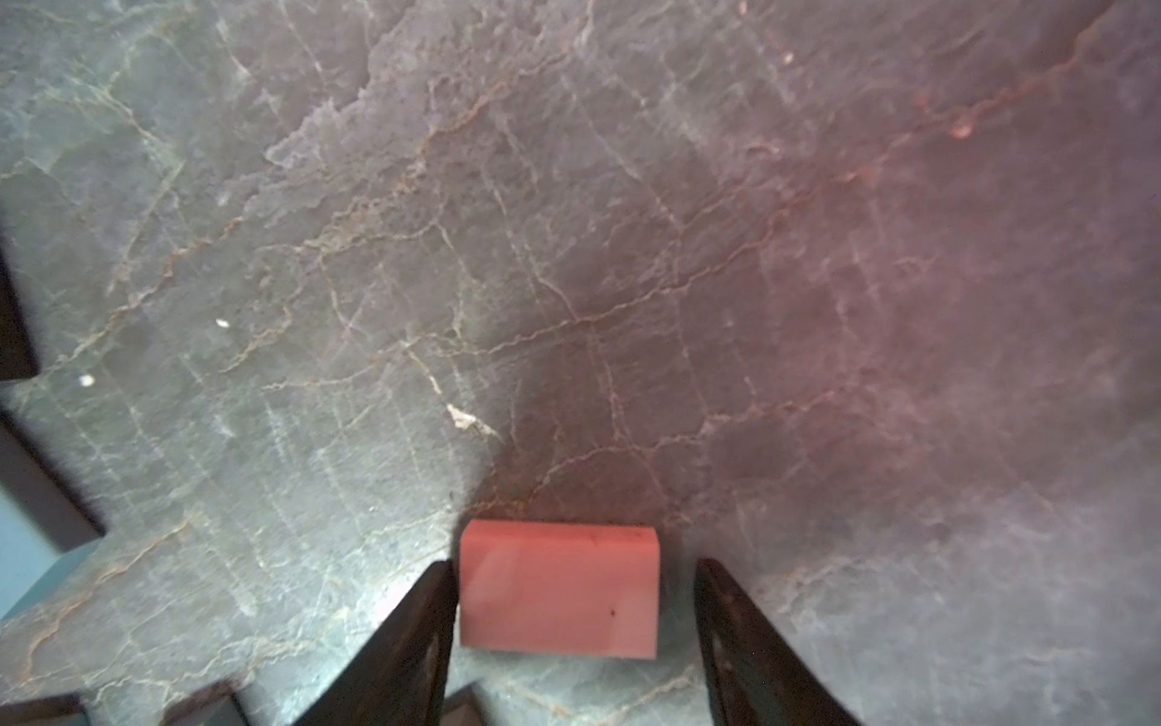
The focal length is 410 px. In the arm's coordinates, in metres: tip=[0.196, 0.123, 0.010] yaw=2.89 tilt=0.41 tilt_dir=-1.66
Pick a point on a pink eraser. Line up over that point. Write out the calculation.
Pink eraser: at (558, 585)
Spot straight below the gripper: (575, 588)
Offset right in the picture ≈ -0.003 m
Offset up in the picture ≈ 0.003 m
Picture right, in the arm's axes = (cos(yaw), sin(yaw)) = (cos(2.89), sin(2.89)) = (-0.969, 0.249)
Picture up, in the arm's axes = (-sin(yaw), cos(yaw)) = (-0.249, -0.969)
Move = offset right × picture right + offset up × picture up = -0.003 × (-0.969, 0.249) + 0.003 × (-0.249, -0.969) = (0.002, -0.004) m
New position = tip + move = (0.196, 0.123) + (0.002, -0.004) = (0.198, 0.119) m
Distance to move = √(0.002² + (-0.004)²) = 0.004 m
Lined up before the move (within 0.02 m)? 0.004 < 0.02, so yes
